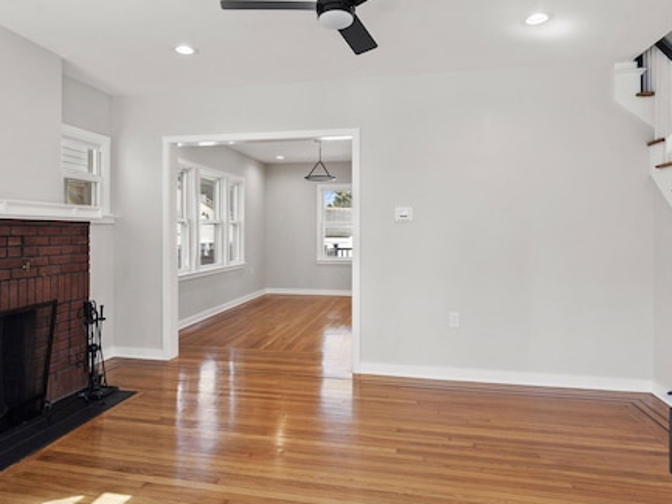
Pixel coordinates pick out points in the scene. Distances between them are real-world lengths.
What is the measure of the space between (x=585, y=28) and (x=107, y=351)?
15.9ft

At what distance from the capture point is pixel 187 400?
3.45 meters

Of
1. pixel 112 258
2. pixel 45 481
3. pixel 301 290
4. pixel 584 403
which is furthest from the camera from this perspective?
pixel 301 290

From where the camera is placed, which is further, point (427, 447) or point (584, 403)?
point (584, 403)

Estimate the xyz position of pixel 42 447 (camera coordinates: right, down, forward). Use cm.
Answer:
(-175, 116, 272)

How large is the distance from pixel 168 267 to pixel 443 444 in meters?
2.99

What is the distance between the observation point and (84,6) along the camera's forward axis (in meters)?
2.68

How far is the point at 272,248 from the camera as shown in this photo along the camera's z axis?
9.03 metres

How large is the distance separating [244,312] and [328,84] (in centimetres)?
405

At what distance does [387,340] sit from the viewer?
4143 millimetres

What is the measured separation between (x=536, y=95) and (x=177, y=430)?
372 centimetres

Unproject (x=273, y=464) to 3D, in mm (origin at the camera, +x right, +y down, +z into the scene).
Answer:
(-344, 1156, 2543)

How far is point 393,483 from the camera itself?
2385 millimetres

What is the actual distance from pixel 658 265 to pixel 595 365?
0.92 meters

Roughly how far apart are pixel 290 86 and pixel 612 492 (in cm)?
369

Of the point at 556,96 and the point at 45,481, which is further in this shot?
the point at 556,96

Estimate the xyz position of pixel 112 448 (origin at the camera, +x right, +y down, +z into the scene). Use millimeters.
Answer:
(-1321, 1157, 2702)

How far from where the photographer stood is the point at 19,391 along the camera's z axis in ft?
9.65

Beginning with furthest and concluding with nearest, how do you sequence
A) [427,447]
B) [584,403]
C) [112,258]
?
1. [112,258]
2. [584,403]
3. [427,447]

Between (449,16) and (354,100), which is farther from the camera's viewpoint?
(354,100)

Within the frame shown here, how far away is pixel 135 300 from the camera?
4.52m

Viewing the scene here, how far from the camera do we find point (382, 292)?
4.14 m

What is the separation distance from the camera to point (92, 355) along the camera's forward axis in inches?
143
